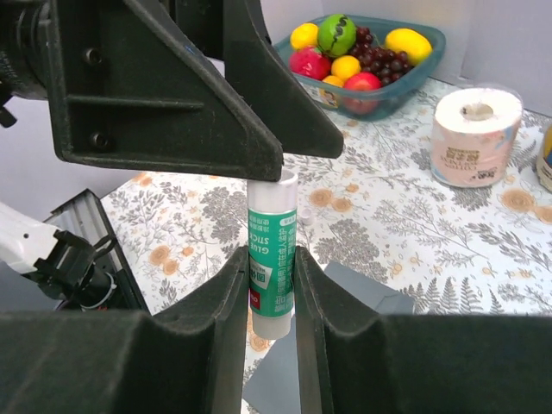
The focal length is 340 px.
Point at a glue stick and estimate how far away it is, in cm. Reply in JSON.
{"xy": [271, 200], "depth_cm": 12.2}
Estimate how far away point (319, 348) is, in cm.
6.7
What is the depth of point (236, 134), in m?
0.115
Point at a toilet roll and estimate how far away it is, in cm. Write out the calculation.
Pixel: (478, 120)
Opposite edges: (468, 186), (482, 88)
Size in the image = sqrt((482 - 468)^2 + (186 - 88)^2) = 99 px
Actual size ≈ 14.2 cm
Distance from the camera = focal length * actual size / size in the image = 340 * 14.2 / 99 = 48.8 cm
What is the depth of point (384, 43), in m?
0.736
